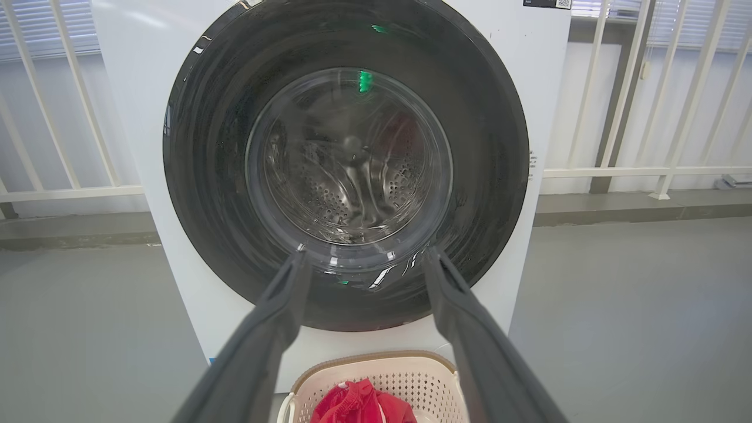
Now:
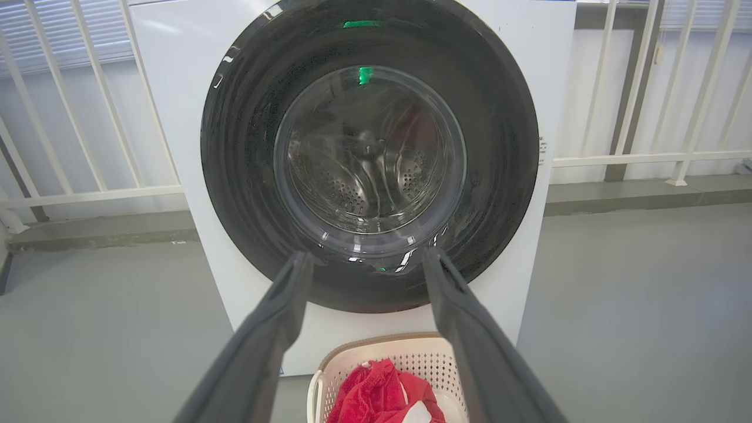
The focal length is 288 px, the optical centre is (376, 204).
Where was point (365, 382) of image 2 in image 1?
[341, 406]
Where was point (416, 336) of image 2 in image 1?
[397, 354]
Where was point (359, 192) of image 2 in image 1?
[343, 200]
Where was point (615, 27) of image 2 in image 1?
[604, 41]
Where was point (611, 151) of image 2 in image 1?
[596, 164]
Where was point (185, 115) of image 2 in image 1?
[149, 114]
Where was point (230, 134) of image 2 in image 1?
[198, 136]
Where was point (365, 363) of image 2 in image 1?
[342, 383]
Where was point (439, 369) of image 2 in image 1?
[421, 389]
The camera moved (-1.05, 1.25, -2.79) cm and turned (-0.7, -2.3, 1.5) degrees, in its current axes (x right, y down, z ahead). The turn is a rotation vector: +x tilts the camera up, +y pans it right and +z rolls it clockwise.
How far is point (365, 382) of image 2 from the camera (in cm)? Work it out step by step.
Match in image 1: (341, 406)
Lens distortion: small
Without the rotation = (341, 406) rotated by (0.7, 2.3, -1.5) degrees = (358, 401)
Shift in y = 401 − 382 = 19 px
Pixels from centre = 401 − 204 = 197 px
Depth = (focal length × move down − pixels from centre × move ahead) / shift = (288 × 1.25 − 197 × (-2.79)) / 19 = (360 − (-549.63)) / 19 = 909.63 / 19 = 47.9 cm
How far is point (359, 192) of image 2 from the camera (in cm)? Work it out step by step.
Match in image 1: (343, 200)
Lens distortion: small
Without the rotation = (343, 200) rotated by (0.7, 2.3, -1.5) degrees = (355, 197)
Shift in y = 197 − 192 = 5 px, too small to triangulate
Estimated depth ≈ 48.0 cm
